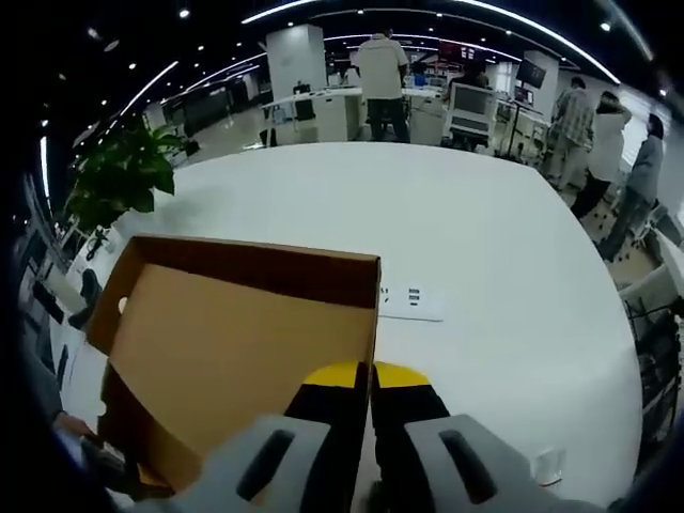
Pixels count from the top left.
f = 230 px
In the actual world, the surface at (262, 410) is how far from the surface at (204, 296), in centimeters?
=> Around 11.6 centimeters.
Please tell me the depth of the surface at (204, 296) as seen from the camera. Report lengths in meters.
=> The depth is 0.169 meters.
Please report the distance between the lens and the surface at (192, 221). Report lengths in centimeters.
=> 44.2 centimeters or so.
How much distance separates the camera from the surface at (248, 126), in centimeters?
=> It's 377.7 centimeters away.
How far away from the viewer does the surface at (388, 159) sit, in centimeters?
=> 57.2 centimeters, roughly.
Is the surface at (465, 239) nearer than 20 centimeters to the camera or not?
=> no
